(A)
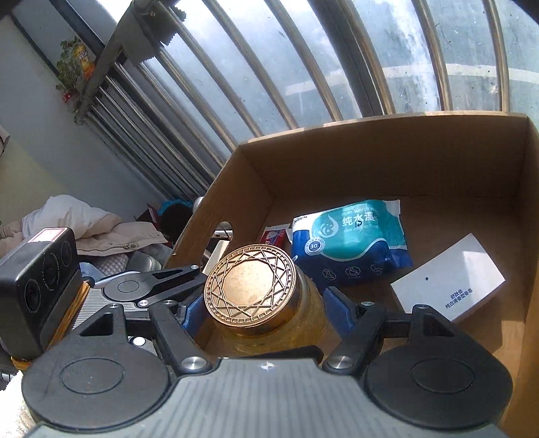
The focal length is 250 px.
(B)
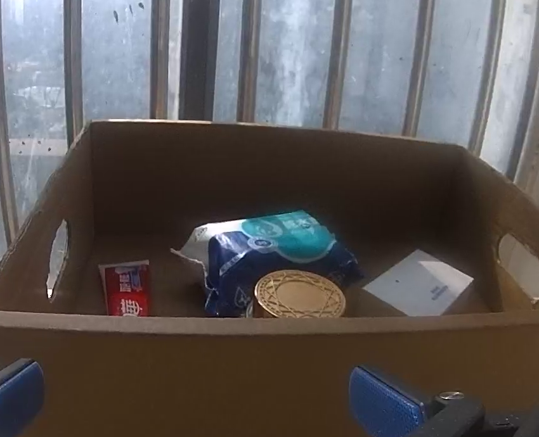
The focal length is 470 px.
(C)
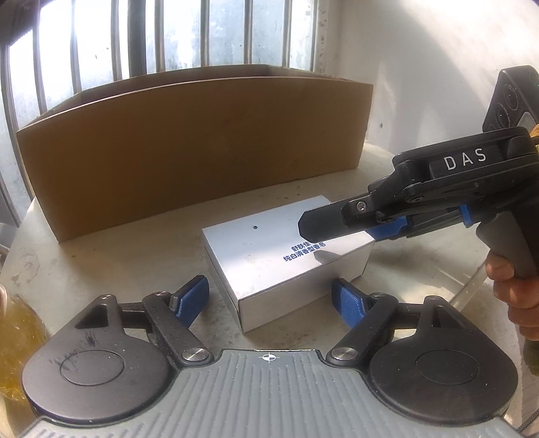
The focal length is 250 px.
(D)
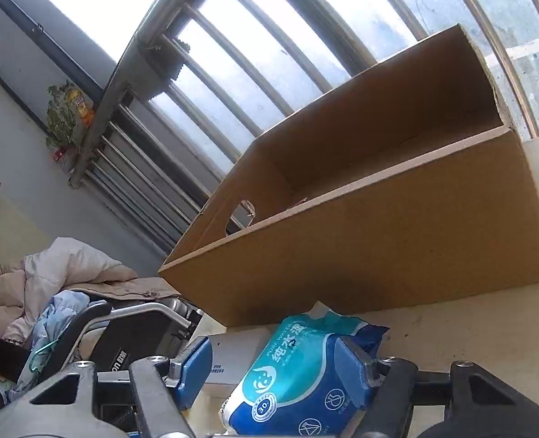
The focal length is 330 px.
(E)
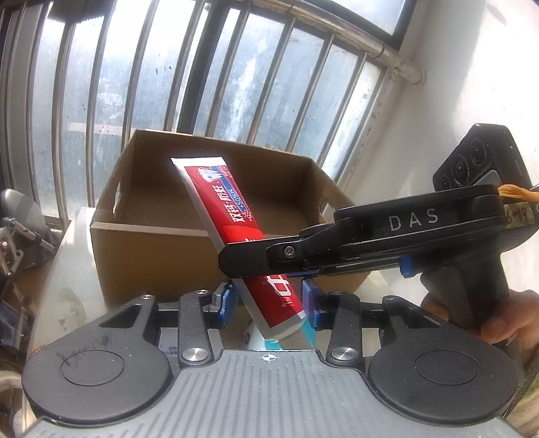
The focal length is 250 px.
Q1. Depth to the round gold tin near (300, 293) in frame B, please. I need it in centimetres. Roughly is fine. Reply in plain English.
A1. 30 centimetres or so.

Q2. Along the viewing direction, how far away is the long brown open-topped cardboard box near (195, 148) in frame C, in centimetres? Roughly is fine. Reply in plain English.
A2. I'd say 21 centimetres.

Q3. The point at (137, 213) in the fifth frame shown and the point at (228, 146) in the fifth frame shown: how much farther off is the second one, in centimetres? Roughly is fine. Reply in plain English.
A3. Approximately 7 centimetres.

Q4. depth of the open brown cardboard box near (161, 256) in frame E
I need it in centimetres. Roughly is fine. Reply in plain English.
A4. It's about 21 centimetres away.

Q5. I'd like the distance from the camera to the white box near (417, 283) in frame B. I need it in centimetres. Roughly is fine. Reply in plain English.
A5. Looks like 38 centimetres.

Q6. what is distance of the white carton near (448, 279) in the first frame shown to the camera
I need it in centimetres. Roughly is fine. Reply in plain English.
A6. About 17 centimetres from the camera.

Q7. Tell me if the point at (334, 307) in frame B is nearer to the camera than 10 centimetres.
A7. No.

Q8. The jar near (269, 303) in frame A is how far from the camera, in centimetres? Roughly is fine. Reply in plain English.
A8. Roughly 11 centimetres from the viewpoint.

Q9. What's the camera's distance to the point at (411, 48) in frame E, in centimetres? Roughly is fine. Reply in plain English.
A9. About 60 centimetres.

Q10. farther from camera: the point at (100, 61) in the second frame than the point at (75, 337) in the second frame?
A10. Yes.

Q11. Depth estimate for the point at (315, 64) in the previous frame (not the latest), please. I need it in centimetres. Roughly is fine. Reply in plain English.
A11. It's roughly 71 centimetres from the lens.

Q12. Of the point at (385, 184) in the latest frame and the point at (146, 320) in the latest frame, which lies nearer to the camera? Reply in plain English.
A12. The point at (146, 320) in the latest frame is closest.

